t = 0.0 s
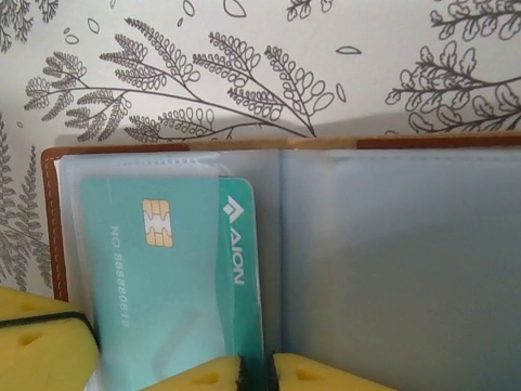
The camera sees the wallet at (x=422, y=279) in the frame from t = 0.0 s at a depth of 7.1 cm.
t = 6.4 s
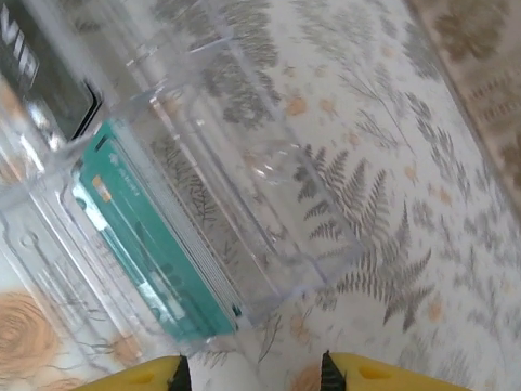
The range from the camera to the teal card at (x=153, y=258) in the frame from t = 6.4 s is 17.5 cm.
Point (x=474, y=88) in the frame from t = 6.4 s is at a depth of 42.0 cm.
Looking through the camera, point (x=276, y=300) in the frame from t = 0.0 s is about 8.9 cm away.
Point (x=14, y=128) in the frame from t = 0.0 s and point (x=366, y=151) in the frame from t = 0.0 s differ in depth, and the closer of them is point (x=366, y=151) in the frame from t = 0.0 s.
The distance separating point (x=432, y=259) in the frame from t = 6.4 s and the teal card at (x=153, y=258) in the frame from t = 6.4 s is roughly 23.8 cm.
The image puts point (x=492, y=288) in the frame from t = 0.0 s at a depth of 6.6 cm.
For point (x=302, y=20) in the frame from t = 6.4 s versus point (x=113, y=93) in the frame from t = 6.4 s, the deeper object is point (x=302, y=20) in the frame from t = 6.4 s.
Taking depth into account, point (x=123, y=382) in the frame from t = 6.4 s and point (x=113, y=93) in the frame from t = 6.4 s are 19.7 cm apart.
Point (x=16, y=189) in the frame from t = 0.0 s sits 15.0 cm from the camera.
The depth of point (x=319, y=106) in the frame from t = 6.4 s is 31.3 cm.
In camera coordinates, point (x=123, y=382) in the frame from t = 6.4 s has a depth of 7.4 cm.
